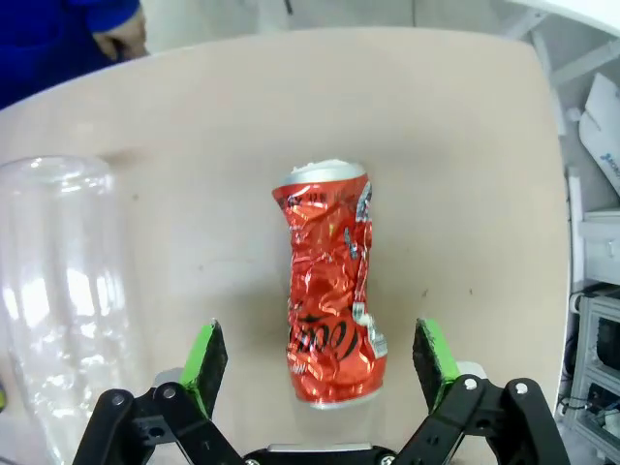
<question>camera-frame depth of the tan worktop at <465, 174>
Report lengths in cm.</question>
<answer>21.8 cm</answer>
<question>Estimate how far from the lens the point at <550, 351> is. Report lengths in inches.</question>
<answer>8.9 in</answer>
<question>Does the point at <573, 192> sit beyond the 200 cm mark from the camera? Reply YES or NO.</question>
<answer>NO</answer>
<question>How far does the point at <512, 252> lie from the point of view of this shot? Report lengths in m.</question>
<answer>0.221 m</answer>
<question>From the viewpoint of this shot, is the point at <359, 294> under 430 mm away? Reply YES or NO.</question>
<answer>YES</answer>
